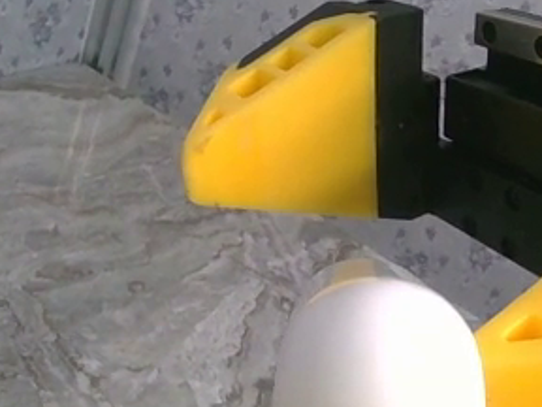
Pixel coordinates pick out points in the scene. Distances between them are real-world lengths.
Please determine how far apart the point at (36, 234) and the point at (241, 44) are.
13.2 inches.

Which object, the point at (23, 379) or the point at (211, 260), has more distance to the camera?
The point at (211, 260).

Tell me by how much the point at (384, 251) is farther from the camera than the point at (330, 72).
23.6 inches.

